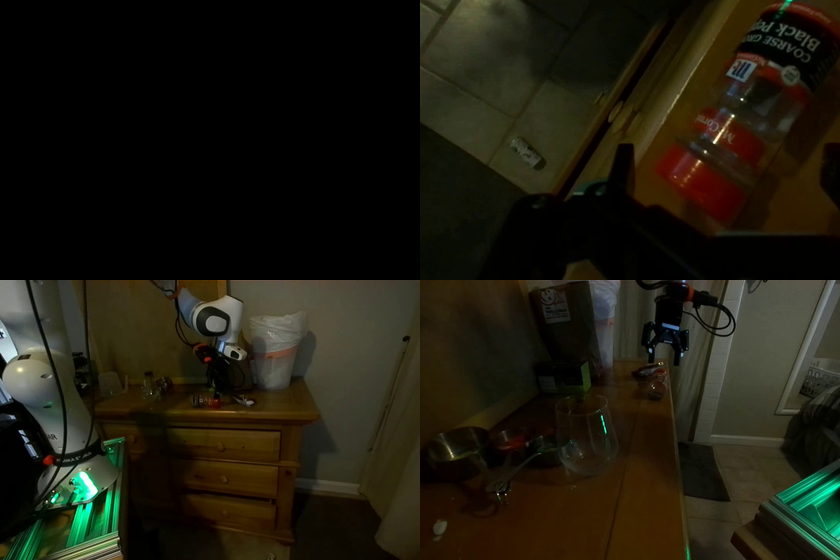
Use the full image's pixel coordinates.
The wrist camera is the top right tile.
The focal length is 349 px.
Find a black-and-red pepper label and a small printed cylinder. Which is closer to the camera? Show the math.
Black-and-red pepper label: at (786, 45), depth ≈ 18.1 cm
Small printed cylinder: at (525, 152), depth ≈ 100.8 cm
Comparison: 18.1 < 100.8
Closer: black-and-red pepper label
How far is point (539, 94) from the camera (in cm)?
101.5
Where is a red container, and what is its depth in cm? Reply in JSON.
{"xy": [760, 101], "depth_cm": 18.2}
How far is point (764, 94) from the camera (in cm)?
18.1
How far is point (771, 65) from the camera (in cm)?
18.1
